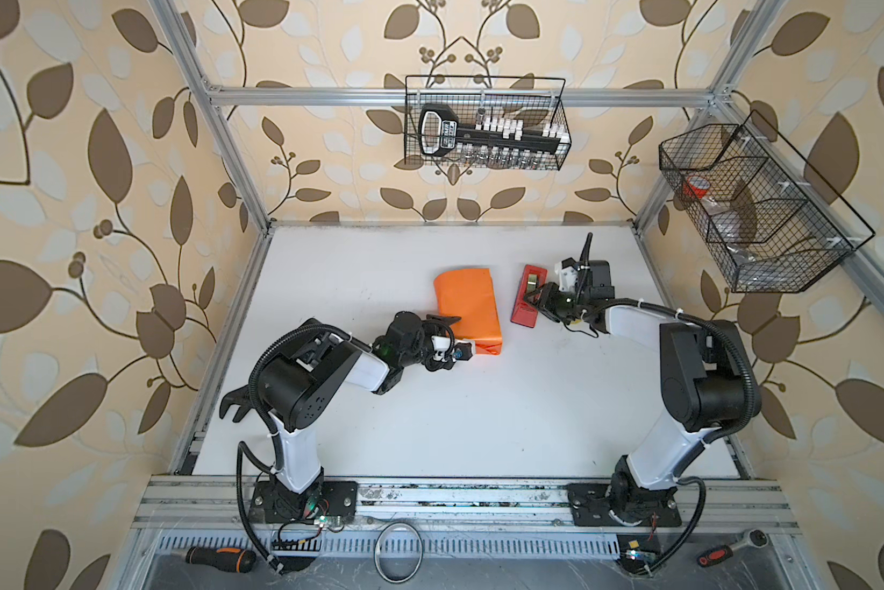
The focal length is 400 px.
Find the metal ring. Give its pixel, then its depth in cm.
(378, 538), 67.8 cm
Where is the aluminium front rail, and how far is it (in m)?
(163, 504), 0.768 m
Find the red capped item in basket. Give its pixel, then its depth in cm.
(694, 184), 89.3 cm
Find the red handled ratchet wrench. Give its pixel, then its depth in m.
(757, 538), 0.708 m
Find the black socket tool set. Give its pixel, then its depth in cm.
(441, 133), 85.8 cm
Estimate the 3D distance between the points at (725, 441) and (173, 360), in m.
1.190
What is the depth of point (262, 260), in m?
1.161
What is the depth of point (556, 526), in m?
0.734
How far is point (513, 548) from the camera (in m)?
0.714
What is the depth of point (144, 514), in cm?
75.2
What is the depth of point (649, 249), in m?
1.221
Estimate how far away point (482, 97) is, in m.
0.916
